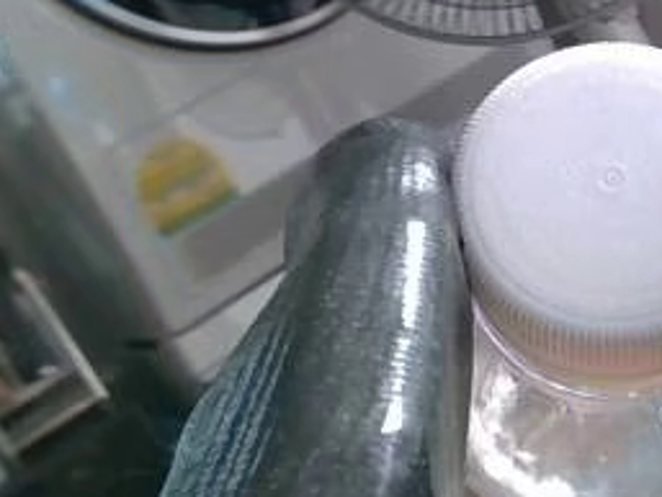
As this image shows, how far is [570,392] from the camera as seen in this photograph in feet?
0.317

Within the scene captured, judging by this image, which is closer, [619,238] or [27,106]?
[619,238]

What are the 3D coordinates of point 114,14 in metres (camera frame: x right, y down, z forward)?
(-0.192, -0.213, 0.975)

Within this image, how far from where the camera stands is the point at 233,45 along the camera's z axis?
1027 millimetres

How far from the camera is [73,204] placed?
1094 mm

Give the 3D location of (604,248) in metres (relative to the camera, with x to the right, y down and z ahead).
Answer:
(0.022, 0.000, 0.084)

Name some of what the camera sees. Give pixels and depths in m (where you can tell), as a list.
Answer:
- white cap (611, 194): 0.086 m
- clear plastic bottle (616, 390)

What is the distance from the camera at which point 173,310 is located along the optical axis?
3.367 ft

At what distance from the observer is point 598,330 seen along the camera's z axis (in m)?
0.083

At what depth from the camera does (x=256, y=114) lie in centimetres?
104.4

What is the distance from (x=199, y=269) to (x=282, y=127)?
0.513ft

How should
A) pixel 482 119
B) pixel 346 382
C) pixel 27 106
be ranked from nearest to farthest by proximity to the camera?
pixel 346 382 → pixel 482 119 → pixel 27 106

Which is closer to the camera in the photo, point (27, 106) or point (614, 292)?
point (614, 292)

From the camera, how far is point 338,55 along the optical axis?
107.0 cm

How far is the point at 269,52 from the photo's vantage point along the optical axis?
104.8 centimetres

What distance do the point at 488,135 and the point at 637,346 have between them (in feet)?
0.073

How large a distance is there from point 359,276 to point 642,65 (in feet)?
0.116
